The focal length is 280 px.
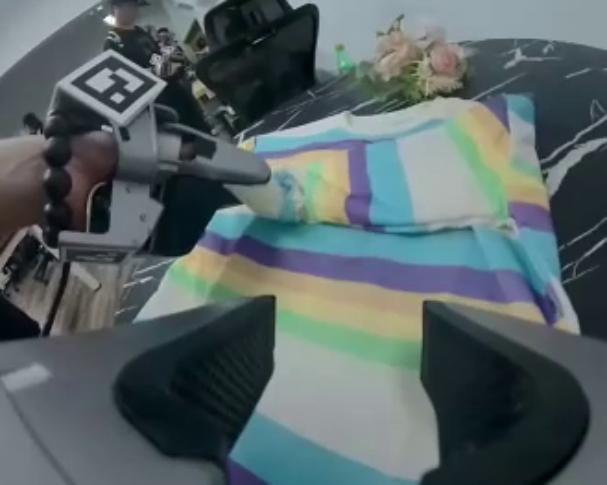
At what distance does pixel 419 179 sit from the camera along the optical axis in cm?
24.0

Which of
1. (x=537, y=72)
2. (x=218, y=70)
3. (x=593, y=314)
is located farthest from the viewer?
(x=218, y=70)

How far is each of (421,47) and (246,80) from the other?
0.828 m

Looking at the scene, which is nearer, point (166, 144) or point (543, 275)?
point (543, 275)

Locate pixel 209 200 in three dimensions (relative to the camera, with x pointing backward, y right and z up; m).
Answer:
(-0.247, -0.085, 0.035)

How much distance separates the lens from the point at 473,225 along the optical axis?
18.2cm

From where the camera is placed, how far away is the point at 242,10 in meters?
0.709

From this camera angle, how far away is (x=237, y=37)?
2.586ft

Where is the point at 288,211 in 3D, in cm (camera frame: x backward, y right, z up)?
(-28.5, -1.5, 3.1)

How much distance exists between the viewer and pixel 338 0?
966 millimetres

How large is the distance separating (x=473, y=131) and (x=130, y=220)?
30.1cm

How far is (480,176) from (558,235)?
7.9 cm

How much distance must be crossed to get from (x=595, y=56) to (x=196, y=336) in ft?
1.782

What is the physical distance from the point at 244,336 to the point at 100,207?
0.538 ft

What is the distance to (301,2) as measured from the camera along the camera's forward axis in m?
1.201

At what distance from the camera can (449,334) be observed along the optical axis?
7.6 cm

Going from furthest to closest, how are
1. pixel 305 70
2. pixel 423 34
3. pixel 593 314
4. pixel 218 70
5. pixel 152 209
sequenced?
pixel 305 70 > pixel 218 70 > pixel 423 34 > pixel 152 209 > pixel 593 314

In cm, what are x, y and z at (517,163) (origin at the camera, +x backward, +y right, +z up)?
(-18.3, 17.7, 5.8)

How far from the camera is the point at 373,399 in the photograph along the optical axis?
0.531 ft

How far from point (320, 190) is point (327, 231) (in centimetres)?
5.5

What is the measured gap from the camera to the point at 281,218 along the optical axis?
0.292 metres

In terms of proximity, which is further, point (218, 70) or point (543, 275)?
point (218, 70)

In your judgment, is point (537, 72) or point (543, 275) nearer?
point (543, 275)
